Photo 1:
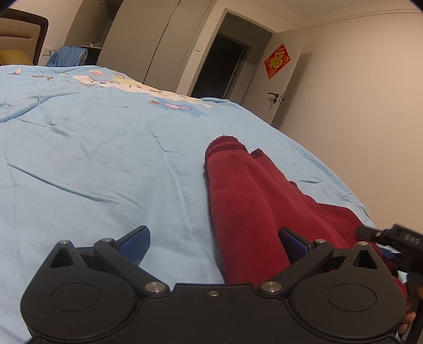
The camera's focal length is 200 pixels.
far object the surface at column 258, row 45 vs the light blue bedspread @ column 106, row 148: The surface at column 258, row 45.
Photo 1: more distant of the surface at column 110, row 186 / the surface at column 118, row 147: The surface at column 118, row 147.
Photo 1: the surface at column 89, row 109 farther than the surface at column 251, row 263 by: 8.7 inches.
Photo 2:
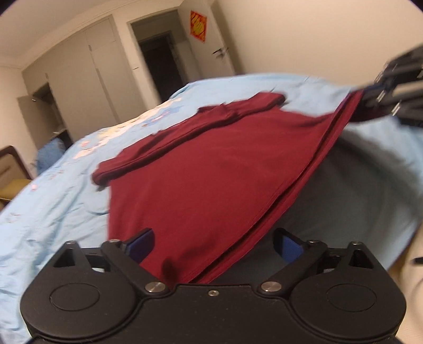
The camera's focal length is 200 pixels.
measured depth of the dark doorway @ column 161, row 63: 148.6 inches.
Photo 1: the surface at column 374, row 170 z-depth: 46.5 inches.
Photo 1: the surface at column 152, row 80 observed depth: 94.3 inches.
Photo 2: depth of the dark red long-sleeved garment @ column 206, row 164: 11.0 inches.
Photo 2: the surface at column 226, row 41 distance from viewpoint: 93.2 inches.
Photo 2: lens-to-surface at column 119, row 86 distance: 96.2 inches.
